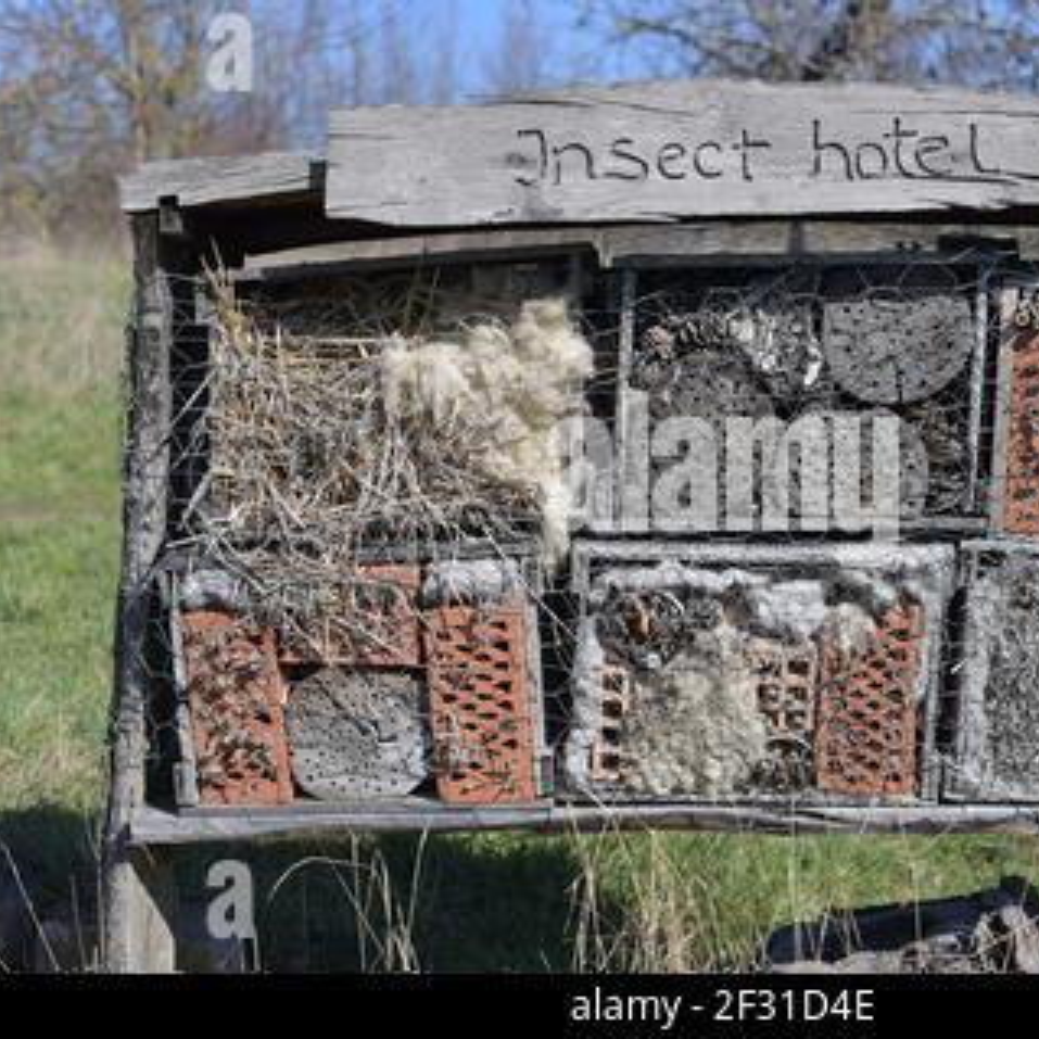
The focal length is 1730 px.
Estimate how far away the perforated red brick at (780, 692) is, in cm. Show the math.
Edges: (779, 642), (772, 742)
Actual size ≈ 21.8 cm
Apparent size = √((779 − 772)² + (742 − 642)²) = 100 px
Distance from the camera = focal length × actual size / apparent size = 1730 × 21.8 / 100 = 377.1 cm
